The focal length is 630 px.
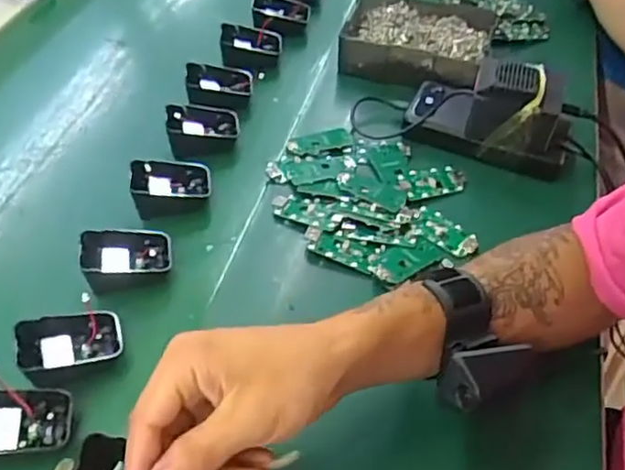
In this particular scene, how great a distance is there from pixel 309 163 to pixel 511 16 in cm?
36.7

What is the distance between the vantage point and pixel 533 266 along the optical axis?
41.0cm

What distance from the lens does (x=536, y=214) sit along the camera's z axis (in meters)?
0.571

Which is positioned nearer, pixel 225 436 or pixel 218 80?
pixel 225 436

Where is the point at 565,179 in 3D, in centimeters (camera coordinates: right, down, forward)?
(24.1, -5.3, 59.3)

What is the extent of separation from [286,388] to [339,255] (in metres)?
0.217

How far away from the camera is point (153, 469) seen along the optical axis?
301mm

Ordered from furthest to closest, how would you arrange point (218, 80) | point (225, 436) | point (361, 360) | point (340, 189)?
point (218, 80) → point (340, 189) → point (361, 360) → point (225, 436)

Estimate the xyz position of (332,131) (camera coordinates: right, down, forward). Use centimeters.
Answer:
(2.0, -10.3, 62.5)

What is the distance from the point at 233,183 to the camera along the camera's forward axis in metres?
0.582

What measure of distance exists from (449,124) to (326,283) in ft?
0.672

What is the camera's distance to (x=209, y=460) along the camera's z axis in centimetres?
30.4

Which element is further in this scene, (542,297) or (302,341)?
(542,297)

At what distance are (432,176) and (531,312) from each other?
0.694 feet

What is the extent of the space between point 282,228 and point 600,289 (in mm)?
255

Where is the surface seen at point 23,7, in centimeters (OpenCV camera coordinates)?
(-38.0, -29.8, 83.7)

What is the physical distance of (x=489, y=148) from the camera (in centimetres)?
58.9

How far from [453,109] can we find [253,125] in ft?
0.657

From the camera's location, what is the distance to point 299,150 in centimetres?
60.3

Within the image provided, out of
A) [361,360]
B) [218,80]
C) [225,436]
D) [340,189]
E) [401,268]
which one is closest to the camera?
[225,436]

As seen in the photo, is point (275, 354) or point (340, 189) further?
point (340, 189)

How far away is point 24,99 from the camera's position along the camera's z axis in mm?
826

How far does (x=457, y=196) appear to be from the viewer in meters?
0.575
